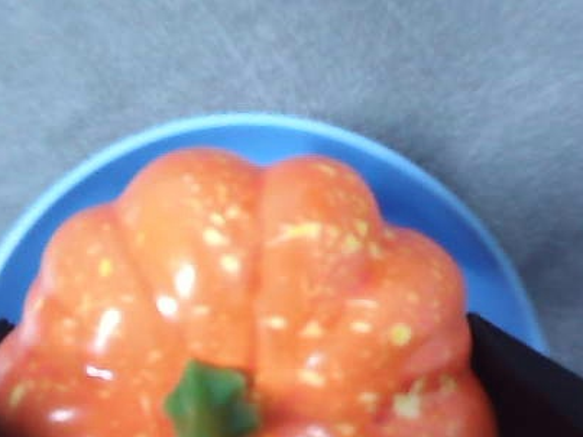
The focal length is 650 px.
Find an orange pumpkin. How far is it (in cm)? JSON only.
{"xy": [259, 288], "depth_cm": 9.0}
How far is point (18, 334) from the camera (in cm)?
10.1
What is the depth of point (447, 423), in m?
0.090
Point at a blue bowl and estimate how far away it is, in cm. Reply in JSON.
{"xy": [414, 198], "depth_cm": 15.5}
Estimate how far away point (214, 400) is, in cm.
8.5
